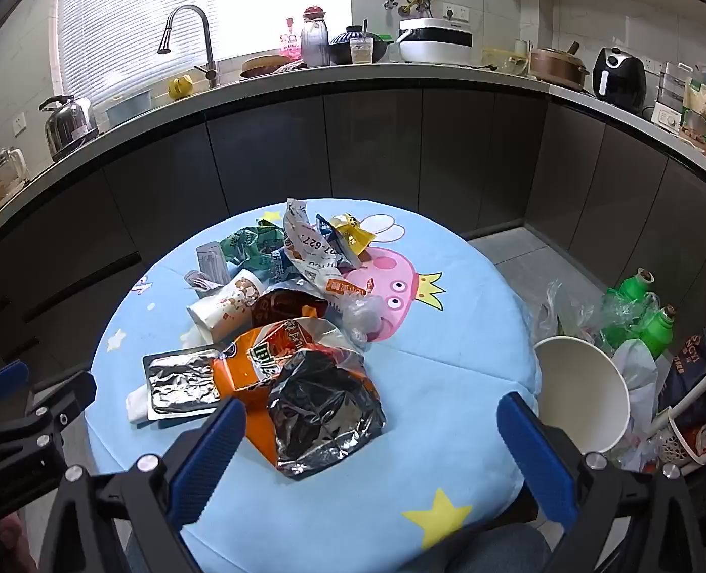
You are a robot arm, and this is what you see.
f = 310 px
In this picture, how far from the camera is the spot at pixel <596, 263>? 42.4 in.
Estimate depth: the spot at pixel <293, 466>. 8.1 in.
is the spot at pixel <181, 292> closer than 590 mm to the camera Yes.
